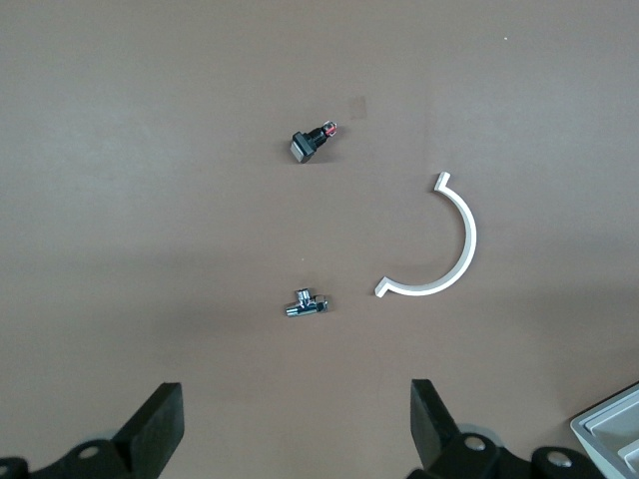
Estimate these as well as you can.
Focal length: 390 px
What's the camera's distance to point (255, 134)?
about 53.8cm
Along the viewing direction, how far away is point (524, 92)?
about 51.9cm
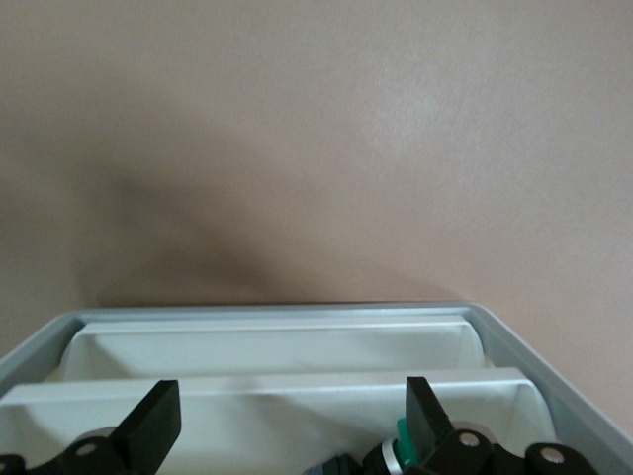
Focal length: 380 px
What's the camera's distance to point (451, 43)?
about 22.2cm
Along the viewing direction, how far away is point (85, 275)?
about 25.3cm
